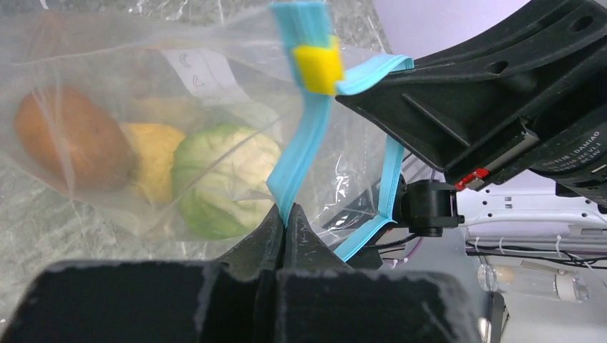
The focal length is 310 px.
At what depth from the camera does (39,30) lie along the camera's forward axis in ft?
0.993

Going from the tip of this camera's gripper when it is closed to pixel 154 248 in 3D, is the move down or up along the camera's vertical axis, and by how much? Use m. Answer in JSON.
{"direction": "down", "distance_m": 0.064}

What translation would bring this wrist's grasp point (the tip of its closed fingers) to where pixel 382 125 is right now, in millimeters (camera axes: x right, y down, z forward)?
(54, -46, 36)

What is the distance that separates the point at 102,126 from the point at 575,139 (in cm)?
37.6

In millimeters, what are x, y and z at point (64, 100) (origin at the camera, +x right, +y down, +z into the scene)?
(-237, -73, 303)

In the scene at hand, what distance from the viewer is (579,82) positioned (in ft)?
0.459

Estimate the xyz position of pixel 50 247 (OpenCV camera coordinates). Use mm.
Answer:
(-233, 69, 282)

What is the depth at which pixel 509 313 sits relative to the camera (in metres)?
0.891

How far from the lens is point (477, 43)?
16.4 cm

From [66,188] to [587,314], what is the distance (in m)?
1.015

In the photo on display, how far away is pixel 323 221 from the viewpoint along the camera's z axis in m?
0.485

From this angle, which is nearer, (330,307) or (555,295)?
(330,307)

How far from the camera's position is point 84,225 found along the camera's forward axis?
0.987 ft

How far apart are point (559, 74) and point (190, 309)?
0.588 feet

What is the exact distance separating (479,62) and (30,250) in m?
0.375

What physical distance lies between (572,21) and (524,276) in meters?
0.789

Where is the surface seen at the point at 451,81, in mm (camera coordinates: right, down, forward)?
(76, -47, 158)

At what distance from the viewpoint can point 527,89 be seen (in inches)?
5.92

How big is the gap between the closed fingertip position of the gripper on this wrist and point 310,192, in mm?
335

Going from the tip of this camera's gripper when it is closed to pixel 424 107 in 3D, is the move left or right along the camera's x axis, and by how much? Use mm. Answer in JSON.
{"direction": "right", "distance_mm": 74}

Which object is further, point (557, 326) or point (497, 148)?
point (557, 326)

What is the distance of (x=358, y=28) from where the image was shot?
0.637 meters

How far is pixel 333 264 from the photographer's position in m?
0.078

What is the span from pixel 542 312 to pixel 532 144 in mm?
926

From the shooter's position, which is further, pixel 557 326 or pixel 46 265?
pixel 557 326

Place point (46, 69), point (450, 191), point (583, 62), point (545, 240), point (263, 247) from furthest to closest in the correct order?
point (545, 240)
point (450, 191)
point (46, 69)
point (583, 62)
point (263, 247)

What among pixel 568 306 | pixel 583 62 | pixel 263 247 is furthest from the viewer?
pixel 568 306
